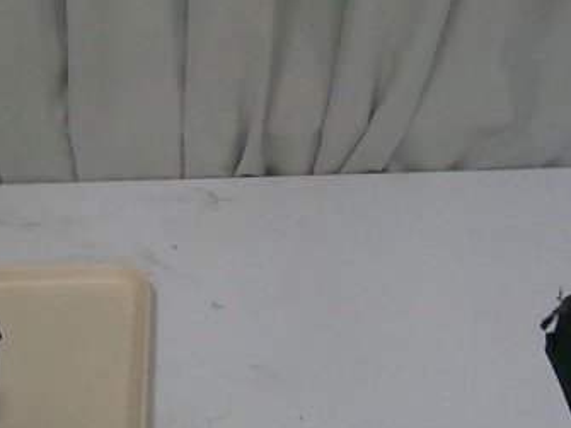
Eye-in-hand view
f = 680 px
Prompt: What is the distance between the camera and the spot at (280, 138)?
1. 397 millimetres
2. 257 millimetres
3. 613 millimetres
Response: 3

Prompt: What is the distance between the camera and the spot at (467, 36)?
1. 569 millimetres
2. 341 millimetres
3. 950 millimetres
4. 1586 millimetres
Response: 1

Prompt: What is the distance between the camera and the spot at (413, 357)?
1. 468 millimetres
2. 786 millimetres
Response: 1

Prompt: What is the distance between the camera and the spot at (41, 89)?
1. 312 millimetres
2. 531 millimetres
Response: 2

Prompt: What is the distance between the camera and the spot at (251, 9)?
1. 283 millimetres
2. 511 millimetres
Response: 2

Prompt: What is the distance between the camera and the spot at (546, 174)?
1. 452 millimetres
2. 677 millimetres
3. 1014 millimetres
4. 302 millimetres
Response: 2

